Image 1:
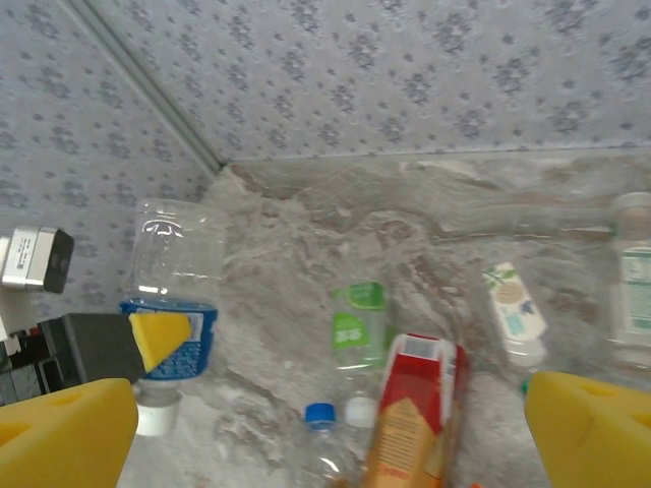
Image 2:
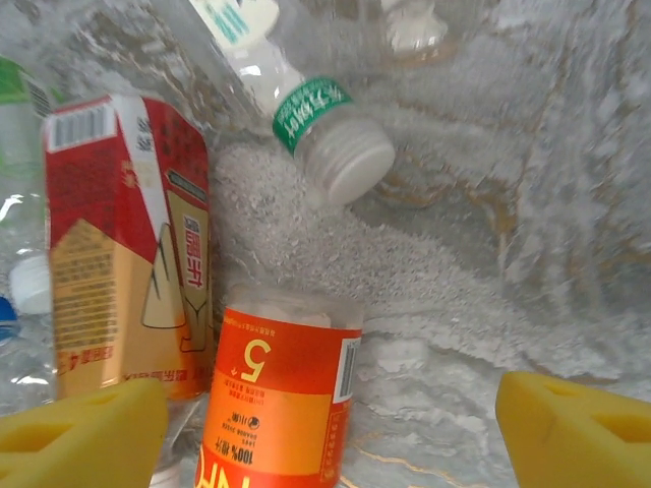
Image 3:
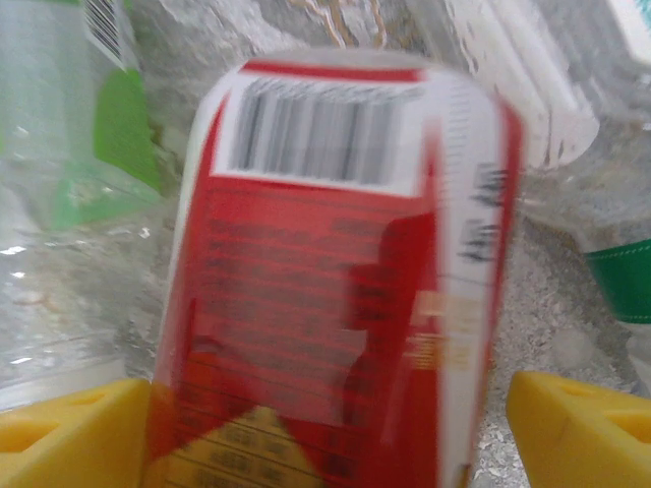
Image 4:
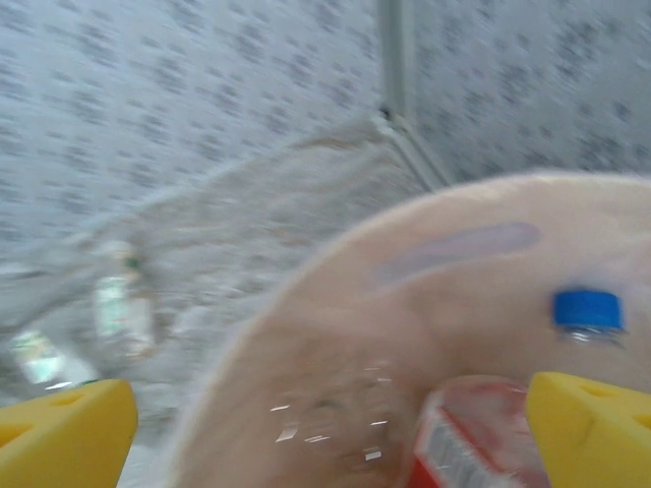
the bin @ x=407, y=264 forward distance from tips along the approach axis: 82mm
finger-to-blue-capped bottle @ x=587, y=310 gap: 163mm
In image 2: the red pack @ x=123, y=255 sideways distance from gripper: 83mm to the left
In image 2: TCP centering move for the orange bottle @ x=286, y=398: 15mm to the left and 36mm down
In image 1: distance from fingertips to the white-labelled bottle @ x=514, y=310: 293mm
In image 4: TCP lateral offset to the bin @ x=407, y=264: 34mm to the right
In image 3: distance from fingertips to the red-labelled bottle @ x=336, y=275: 42mm
